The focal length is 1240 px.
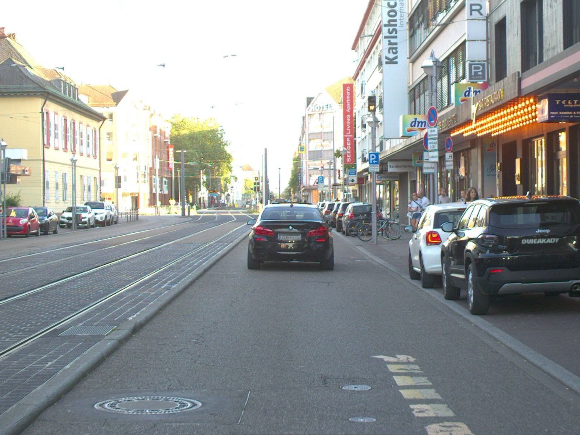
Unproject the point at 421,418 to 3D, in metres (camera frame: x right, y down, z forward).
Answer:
(0.93, 1.43, 8.86)

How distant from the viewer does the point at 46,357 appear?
11.6m

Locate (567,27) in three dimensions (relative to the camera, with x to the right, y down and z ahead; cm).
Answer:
(634, -431, 2831)

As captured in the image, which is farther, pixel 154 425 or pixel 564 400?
pixel 564 400

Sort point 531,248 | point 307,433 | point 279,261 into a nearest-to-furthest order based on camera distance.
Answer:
point 307,433, point 531,248, point 279,261

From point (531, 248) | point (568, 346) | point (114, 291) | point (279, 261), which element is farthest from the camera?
point (279, 261)

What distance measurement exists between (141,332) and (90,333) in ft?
1.87

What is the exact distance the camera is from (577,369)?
11.3m

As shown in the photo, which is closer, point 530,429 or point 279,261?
point 530,429

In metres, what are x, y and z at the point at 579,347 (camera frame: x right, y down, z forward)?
(2.97, 1.32, 12.71)

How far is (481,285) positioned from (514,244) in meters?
0.95

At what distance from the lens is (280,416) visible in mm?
8843

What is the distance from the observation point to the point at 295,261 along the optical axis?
2714 cm

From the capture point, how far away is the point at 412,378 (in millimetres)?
10840

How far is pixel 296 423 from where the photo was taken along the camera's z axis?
869 cm

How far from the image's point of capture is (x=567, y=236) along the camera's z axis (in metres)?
15.7

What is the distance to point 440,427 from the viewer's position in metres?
8.54

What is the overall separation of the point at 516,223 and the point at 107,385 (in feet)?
23.8

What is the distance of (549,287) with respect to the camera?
15722mm

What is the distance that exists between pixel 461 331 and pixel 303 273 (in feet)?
37.5

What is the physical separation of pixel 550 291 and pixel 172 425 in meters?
8.46

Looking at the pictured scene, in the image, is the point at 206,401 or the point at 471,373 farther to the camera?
the point at 471,373

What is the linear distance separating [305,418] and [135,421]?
1209mm
